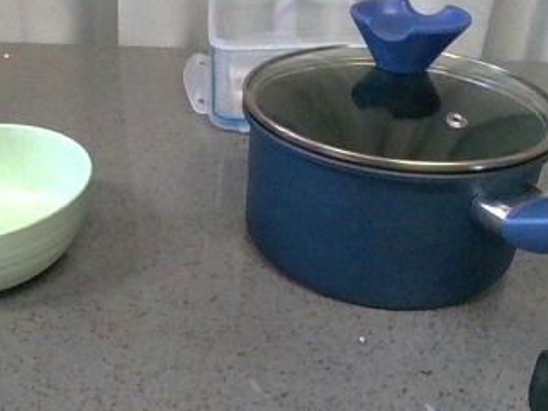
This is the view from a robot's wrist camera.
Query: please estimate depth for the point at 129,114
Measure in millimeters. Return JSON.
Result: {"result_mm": 570}
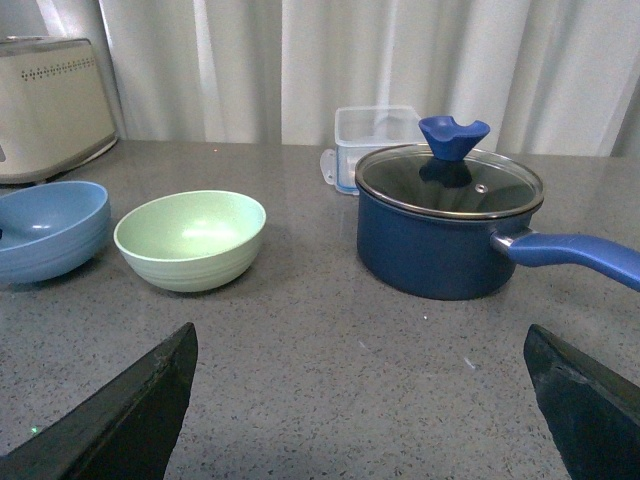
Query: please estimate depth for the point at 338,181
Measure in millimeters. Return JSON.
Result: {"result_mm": 549}
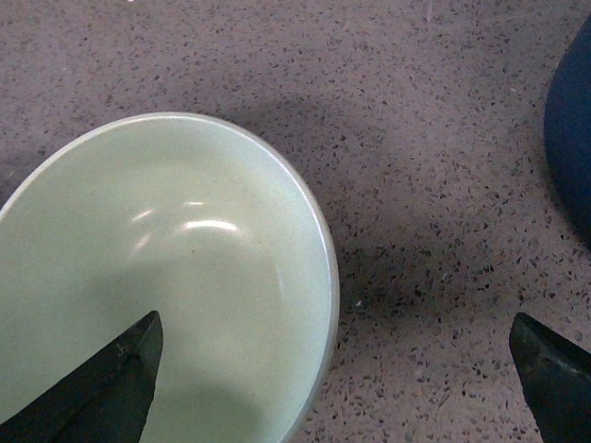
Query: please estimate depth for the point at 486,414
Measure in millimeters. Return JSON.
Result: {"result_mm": 153}
